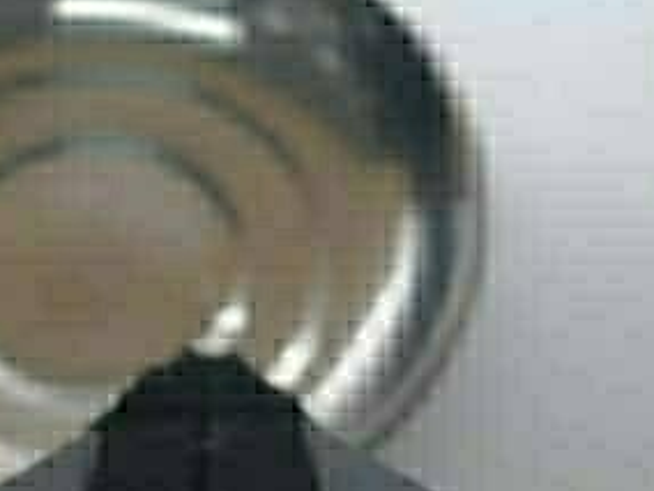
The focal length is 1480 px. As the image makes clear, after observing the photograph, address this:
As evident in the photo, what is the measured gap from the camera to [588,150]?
0.634m

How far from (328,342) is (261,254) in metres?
0.047

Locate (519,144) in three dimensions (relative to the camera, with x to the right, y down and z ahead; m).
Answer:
(0.081, -0.043, 0.633)

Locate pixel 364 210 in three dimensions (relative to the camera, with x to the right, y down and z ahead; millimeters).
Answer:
(15, -14, 591)

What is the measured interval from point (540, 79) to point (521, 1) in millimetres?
45

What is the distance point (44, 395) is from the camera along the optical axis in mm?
554

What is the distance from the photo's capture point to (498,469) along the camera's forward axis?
55.2cm

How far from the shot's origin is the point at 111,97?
0.616 m

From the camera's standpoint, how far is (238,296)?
582 millimetres

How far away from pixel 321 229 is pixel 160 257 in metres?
0.065

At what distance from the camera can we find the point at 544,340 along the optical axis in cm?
58.3

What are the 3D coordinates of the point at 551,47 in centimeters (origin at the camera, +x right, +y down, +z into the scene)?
(9.9, -8.7, 66.2)

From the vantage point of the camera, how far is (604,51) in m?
0.663

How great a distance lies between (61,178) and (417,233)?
14.8 centimetres

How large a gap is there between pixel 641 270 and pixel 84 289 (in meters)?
0.223

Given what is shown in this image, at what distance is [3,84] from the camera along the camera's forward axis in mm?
615

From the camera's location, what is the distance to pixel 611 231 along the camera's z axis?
0.613m

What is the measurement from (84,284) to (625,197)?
8.89 inches
